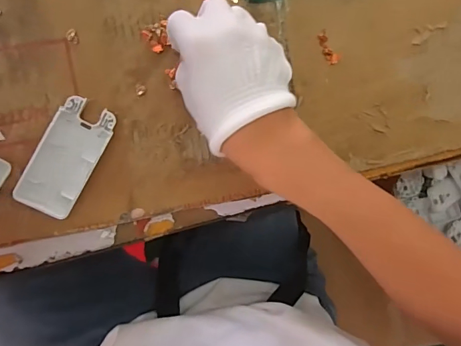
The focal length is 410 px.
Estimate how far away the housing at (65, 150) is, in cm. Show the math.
Opposite edges: (85, 97), (25, 205)
True span ≈ 10.0 cm
Span in the image = √((85 − 25)² + (205 − 97)²) = 124 px
Depth = focal length × true span ÷ span in the image = 410 × 10.0 ÷ 124 = 33.1 cm
